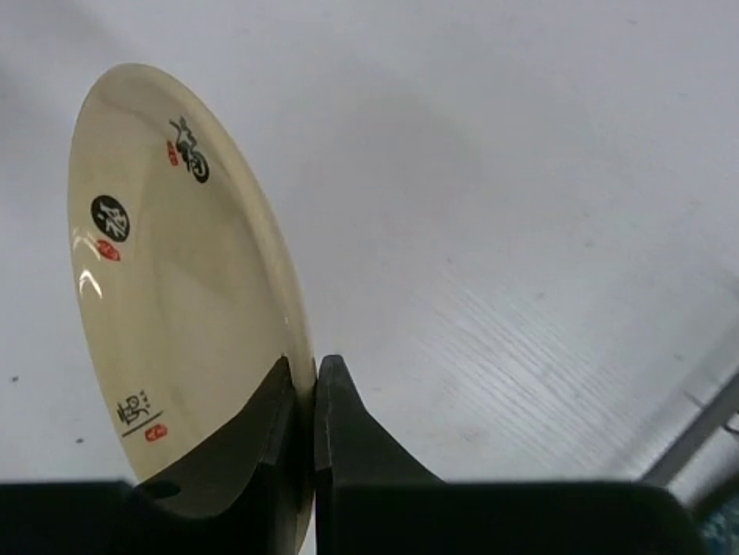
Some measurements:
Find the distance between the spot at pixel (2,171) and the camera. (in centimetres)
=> 41.8 cm
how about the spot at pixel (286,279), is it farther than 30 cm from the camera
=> no
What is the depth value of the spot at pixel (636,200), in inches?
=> 15.4 in
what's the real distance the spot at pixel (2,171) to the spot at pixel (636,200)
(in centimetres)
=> 42.4 cm
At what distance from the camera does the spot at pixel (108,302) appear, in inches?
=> 8.6 in
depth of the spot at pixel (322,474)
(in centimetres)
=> 8.0 cm
